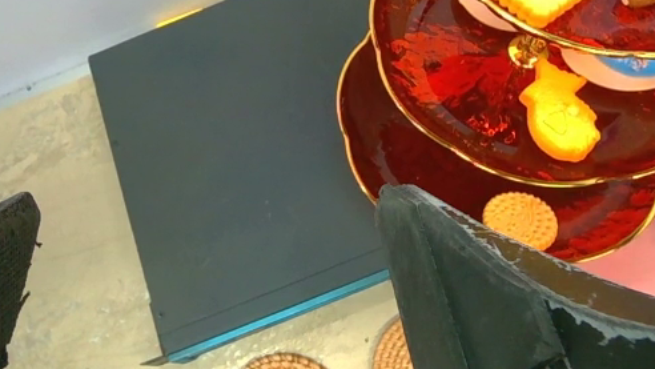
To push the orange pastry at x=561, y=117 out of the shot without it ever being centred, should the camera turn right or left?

Left

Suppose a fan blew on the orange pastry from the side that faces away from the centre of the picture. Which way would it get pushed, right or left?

Left

